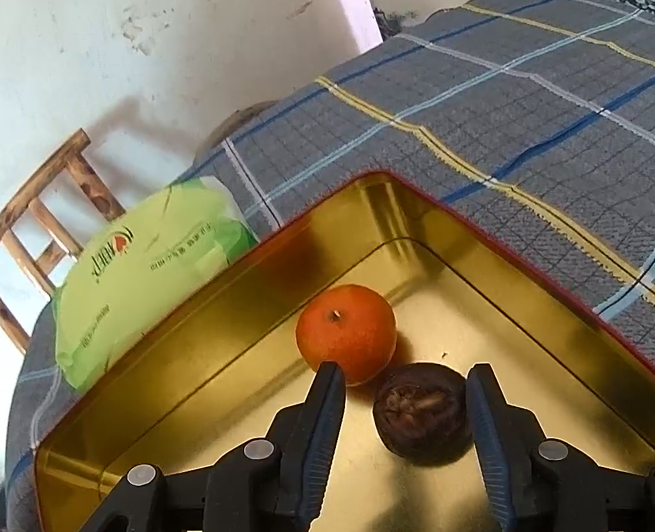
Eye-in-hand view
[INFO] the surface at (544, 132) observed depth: 21.6 cm.
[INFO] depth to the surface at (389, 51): 36.8 cm.
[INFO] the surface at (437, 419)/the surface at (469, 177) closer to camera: The surface at (437, 419).
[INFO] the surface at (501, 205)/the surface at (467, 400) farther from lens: The surface at (501, 205).
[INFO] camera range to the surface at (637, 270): 13.8 cm.
